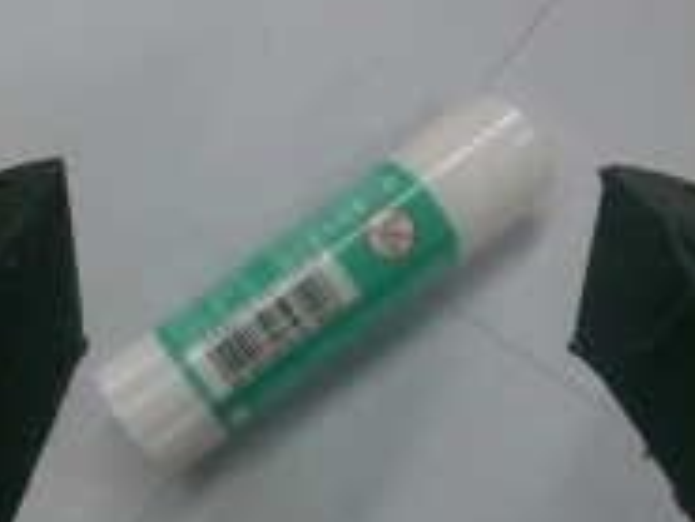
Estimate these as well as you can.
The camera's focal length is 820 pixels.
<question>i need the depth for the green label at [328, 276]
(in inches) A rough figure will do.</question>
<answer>6 in</answer>
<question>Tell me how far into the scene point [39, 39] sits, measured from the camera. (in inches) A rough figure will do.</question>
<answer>8 in</answer>
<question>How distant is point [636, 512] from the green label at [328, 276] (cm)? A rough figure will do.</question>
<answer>7 cm</answer>
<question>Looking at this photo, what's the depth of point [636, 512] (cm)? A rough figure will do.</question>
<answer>16 cm</answer>
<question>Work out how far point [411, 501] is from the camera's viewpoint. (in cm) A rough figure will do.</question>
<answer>16 cm</answer>
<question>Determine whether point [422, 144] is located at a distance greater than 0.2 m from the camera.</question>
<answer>No</answer>
